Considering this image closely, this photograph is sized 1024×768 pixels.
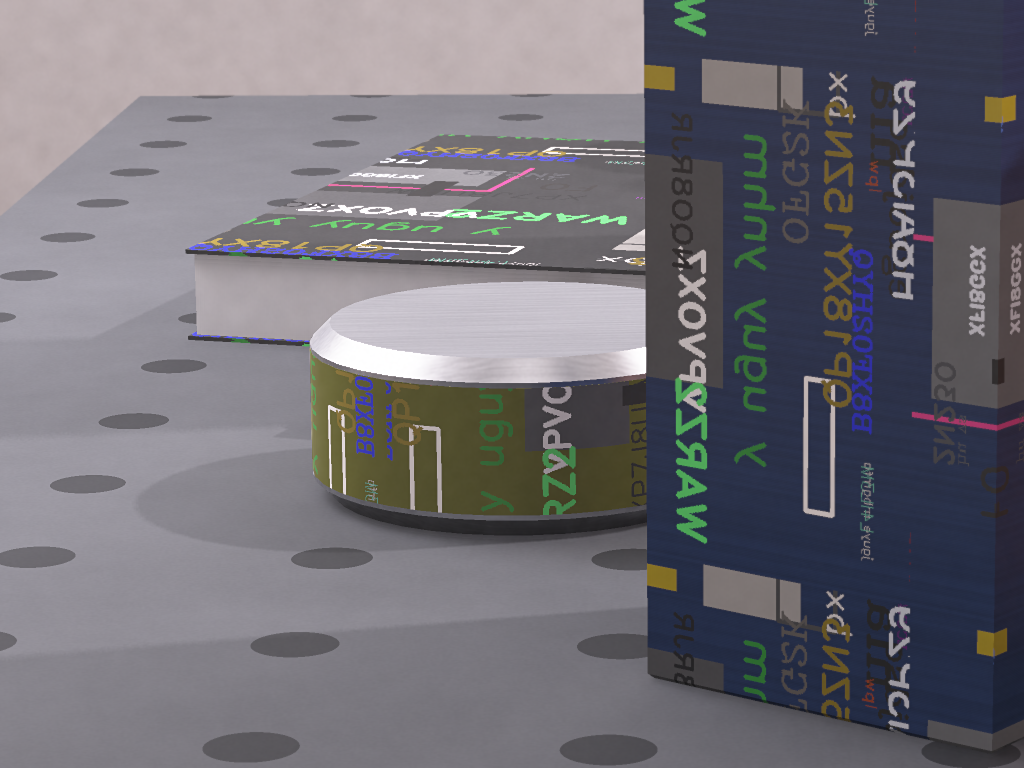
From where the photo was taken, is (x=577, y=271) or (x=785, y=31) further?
(x=577, y=271)

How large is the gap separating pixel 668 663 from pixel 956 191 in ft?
0.334

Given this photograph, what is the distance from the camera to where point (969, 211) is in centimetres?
55.7

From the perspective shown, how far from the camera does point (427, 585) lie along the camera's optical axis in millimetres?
673

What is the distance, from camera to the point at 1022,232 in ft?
1.834

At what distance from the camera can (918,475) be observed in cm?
57.2

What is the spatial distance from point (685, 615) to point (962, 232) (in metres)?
0.088

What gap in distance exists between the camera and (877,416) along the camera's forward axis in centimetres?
57.5

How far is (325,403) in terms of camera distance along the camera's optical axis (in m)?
0.722

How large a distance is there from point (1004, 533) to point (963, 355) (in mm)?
29

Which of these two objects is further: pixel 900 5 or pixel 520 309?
pixel 520 309

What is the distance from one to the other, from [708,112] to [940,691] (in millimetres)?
99

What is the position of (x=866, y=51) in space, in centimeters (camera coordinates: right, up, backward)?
(5.5, 5.1, -56.4)

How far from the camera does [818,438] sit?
0.583m

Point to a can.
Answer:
(485,408)

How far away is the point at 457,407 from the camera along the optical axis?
27.51 inches

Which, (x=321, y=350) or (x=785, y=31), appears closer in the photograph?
(x=785, y=31)

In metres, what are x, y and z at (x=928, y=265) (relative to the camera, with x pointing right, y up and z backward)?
(0.064, 0.018, -0.563)
